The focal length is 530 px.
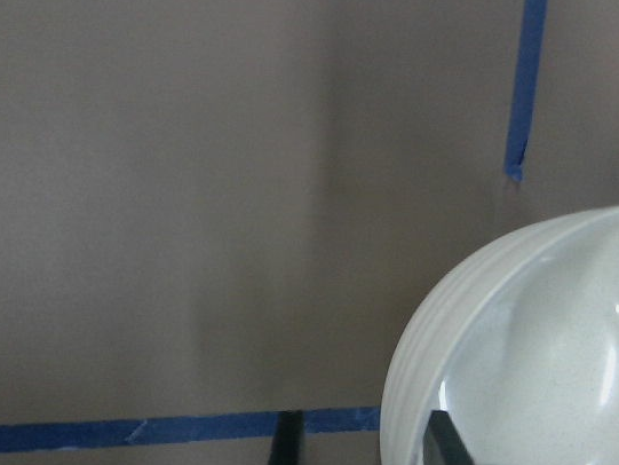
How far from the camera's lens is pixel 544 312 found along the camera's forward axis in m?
0.214

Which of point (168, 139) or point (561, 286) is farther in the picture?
point (561, 286)

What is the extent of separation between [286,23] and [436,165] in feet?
0.245

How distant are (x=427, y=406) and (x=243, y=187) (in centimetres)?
9.4

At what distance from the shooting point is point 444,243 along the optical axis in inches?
8.16

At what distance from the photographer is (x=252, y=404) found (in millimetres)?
197

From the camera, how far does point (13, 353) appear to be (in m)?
0.175

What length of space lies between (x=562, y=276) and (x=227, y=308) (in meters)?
0.131

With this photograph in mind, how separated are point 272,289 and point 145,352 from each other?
0.161ft

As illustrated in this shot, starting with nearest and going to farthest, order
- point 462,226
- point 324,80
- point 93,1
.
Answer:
point 93,1, point 324,80, point 462,226

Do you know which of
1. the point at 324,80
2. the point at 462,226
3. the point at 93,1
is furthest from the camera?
the point at 462,226

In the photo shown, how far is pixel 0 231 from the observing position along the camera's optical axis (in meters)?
0.170

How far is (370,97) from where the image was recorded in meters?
0.192

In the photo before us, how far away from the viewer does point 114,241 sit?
0.178 meters

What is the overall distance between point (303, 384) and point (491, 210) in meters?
0.101

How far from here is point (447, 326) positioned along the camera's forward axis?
14.7cm

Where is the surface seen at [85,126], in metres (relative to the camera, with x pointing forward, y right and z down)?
(0.172, -0.071, -0.034)

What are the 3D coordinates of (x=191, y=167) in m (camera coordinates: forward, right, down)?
(0.181, -0.040, -0.022)

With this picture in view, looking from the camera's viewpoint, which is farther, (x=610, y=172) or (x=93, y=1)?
(x=610, y=172)

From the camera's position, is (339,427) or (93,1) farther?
(339,427)

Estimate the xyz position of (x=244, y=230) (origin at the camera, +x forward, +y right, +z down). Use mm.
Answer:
(188, -23, -1)

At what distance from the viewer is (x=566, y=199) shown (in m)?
0.218

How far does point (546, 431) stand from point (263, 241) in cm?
14.2
